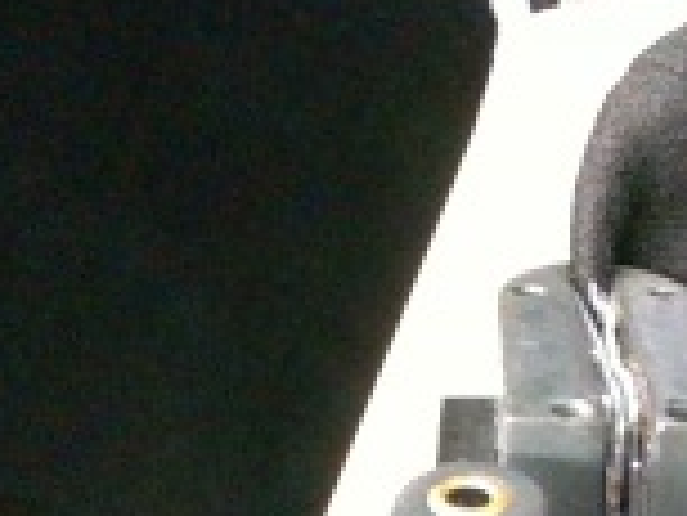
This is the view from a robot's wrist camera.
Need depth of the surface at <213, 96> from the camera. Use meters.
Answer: 1.429 meters
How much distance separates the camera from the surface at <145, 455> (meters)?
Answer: 1.389 meters
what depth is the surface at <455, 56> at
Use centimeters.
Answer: 168.3 centimeters
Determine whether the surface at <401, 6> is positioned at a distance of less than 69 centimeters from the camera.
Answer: no
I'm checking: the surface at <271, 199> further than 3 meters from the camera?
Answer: no
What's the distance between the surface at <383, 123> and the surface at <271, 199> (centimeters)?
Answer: 24.4 centimeters
